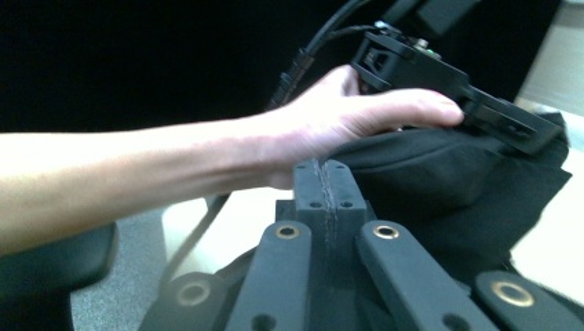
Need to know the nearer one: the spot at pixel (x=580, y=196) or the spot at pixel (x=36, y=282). the spot at pixel (x=36, y=282)
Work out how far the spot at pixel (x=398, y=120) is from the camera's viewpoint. 175 millimeters
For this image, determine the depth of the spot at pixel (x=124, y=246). 1277 millimeters
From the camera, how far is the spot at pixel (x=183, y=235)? 380 millimeters
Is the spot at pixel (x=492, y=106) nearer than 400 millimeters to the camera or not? yes
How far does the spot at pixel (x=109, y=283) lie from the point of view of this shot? 1130 millimeters
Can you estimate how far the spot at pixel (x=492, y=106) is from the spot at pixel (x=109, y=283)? 1344 millimeters
